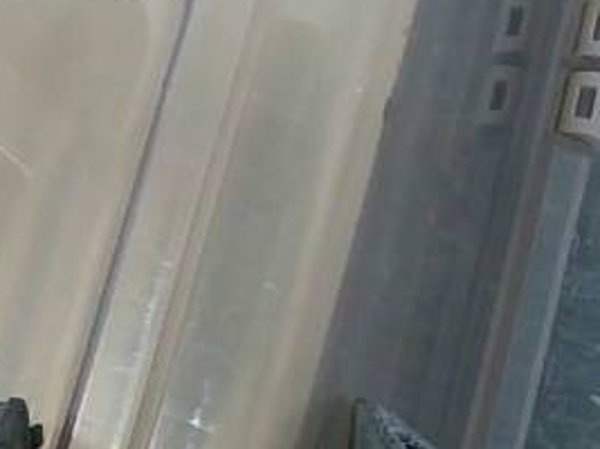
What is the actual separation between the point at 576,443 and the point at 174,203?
0.212m

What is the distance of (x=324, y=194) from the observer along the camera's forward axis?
0.502 feet

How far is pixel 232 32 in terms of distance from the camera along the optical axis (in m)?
0.165

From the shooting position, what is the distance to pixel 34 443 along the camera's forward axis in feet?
0.481

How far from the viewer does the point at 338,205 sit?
0.504ft

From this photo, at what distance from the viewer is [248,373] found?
0.480 feet

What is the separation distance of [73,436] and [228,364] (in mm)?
27

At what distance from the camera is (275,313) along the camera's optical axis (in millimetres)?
148

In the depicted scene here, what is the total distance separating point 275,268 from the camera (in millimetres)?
151

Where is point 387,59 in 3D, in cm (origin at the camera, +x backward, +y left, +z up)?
(-16.0, -1.3, 2.6)

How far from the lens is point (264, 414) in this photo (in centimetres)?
14.5

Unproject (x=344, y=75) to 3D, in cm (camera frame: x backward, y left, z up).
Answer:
(-15.8, -0.7, 2.3)

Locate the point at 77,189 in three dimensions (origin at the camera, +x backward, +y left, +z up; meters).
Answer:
(-0.193, 0.045, 0.007)

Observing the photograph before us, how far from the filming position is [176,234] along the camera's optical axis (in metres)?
0.155
